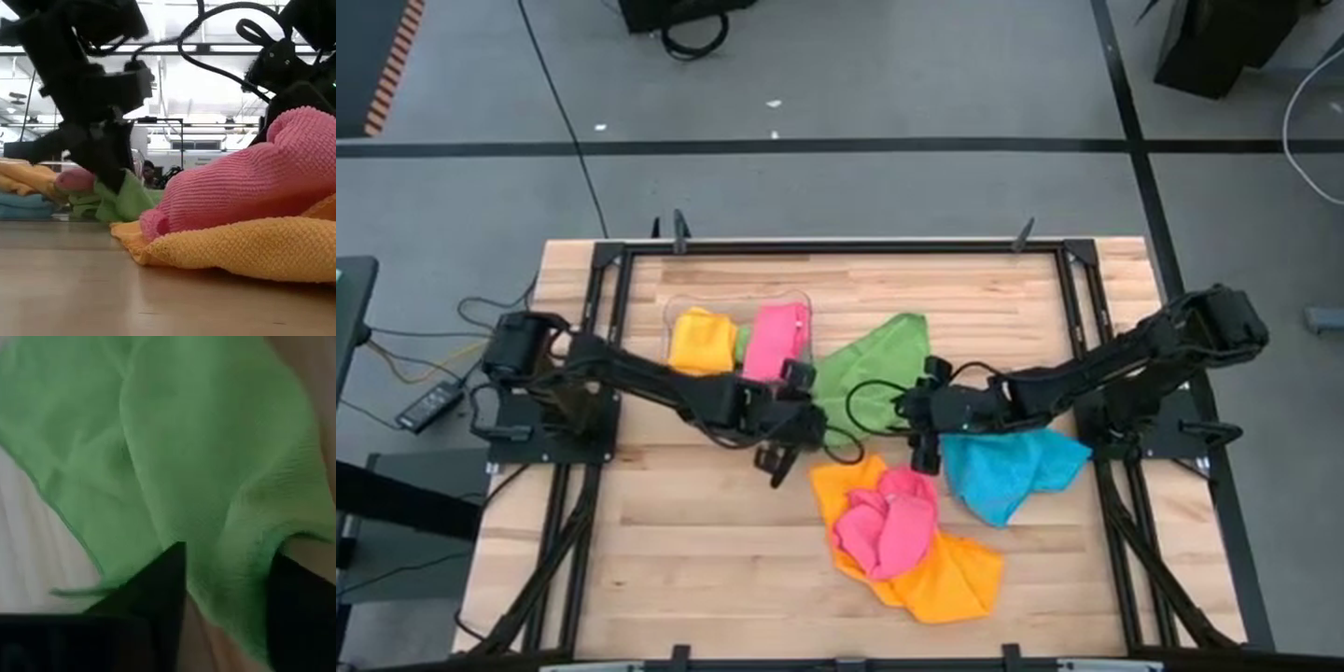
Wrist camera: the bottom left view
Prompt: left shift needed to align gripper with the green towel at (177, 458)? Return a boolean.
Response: true

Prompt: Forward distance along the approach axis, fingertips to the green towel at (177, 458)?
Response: I'd say 38mm.

